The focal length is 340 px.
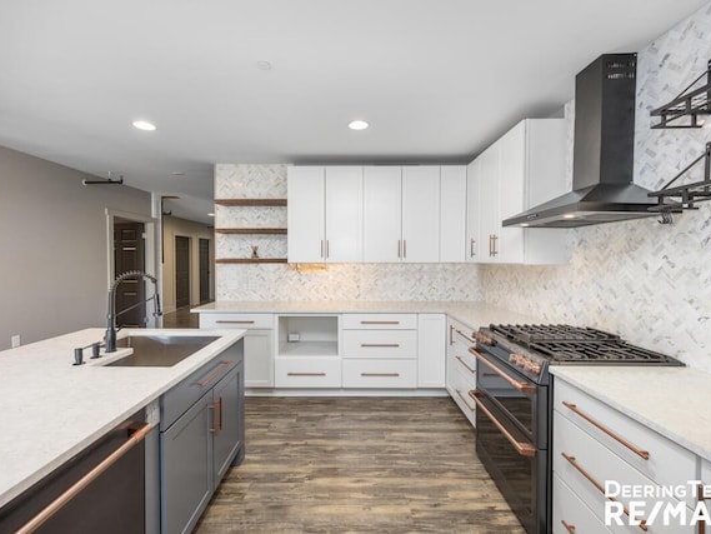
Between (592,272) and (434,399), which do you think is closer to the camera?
(592,272)

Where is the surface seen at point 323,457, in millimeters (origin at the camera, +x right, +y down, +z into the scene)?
(-236, 1353, 2383)

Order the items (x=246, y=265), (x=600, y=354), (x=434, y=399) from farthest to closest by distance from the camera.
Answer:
(x=246, y=265)
(x=434, y=399)
(x=600, y=354)

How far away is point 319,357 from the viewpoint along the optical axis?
11.1ft

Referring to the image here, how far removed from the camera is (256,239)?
3.99 metres

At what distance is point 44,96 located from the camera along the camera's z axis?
2.22 m

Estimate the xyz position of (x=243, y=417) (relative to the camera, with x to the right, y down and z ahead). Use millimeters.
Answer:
(-777, 1032, 2287)

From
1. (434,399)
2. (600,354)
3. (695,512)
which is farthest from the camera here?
(434,399)

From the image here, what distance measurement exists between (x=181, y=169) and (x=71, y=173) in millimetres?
1535

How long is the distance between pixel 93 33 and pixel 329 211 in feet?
7.45

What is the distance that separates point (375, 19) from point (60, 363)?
7.05ft

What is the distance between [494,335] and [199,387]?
5.56 feet

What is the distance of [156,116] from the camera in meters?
2.57

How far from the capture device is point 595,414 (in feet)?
4.38

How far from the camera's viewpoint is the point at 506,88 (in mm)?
2182

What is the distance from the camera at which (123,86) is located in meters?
2.09

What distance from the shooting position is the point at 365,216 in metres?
3.58

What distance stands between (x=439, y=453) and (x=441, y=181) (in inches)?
99.5

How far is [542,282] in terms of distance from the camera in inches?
110

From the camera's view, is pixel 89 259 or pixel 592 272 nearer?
pixel 592 272

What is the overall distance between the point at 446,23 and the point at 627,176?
4.19 feet

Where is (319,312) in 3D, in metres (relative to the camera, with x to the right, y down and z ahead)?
(-0.36, 0.45, 3.31)

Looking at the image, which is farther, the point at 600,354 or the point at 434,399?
the point at 434,399
